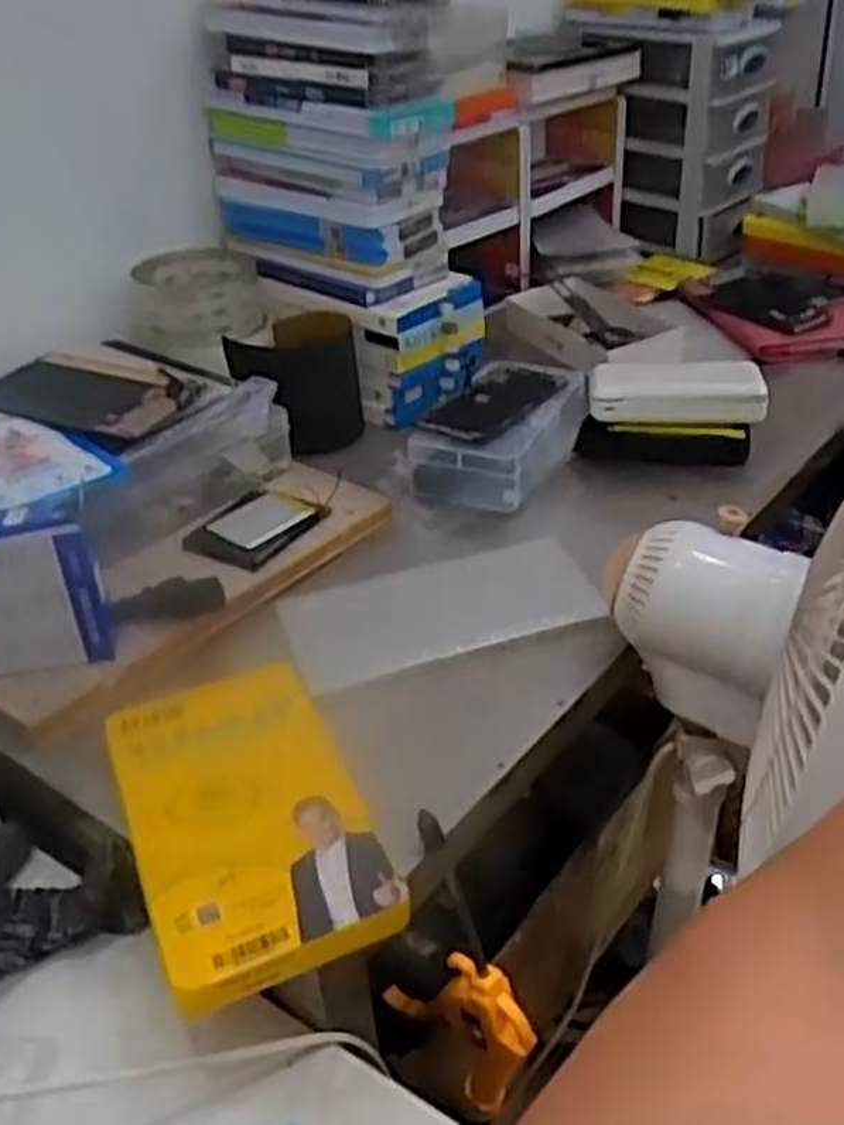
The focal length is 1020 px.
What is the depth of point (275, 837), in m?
0.49
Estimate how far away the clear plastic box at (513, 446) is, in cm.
81.6
